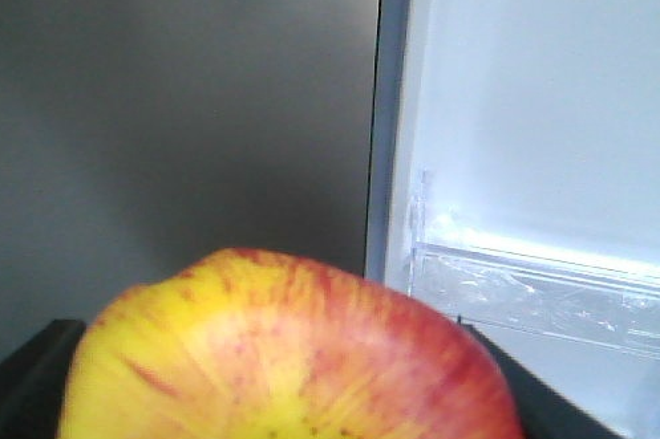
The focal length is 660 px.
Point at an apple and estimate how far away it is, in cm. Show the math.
Location: (262, 397)
Endpoints: (65, 396), (509, 396)
Span in the image = 509 - 65 = 444 px
True span ≈ 5.8 cm
Depth = focal length · true span / span in the image = 660 · 5.8 / 444 = 8.6 cm
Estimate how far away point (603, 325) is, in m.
0.492
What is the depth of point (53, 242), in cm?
152.2
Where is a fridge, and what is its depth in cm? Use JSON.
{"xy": [530, 211], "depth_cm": 52.3}
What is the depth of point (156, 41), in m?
2.102
